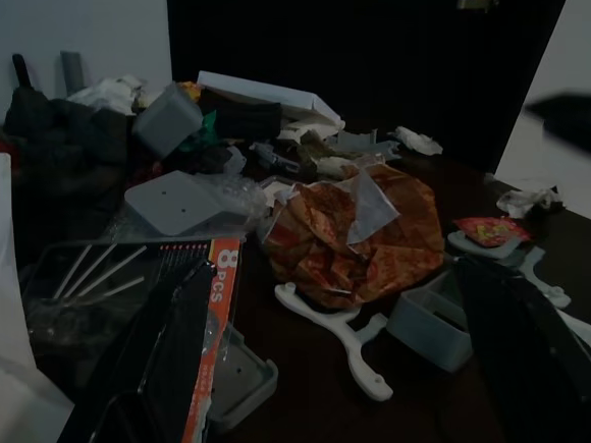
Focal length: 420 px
The surface at <384, 203> has a depth from the camera of 27.9cm.
The depth offset of the surface at <392, 274> relative to the surface at <522, 303> is 22.2cm.
A straight line from the surface at <230, 273> to the white plastic bracket seen at <339, 334> would be 10.3cm long.
From the look of it, the white plastic bracket seen at <339, 334> is 29.0cm from the camera.
The estimated depth of the surface at <363, 281> from the camera is 30.0cm.
The vector from the surface at <363, 281> to the surface at <392, 274> has a length of 2.2cm.
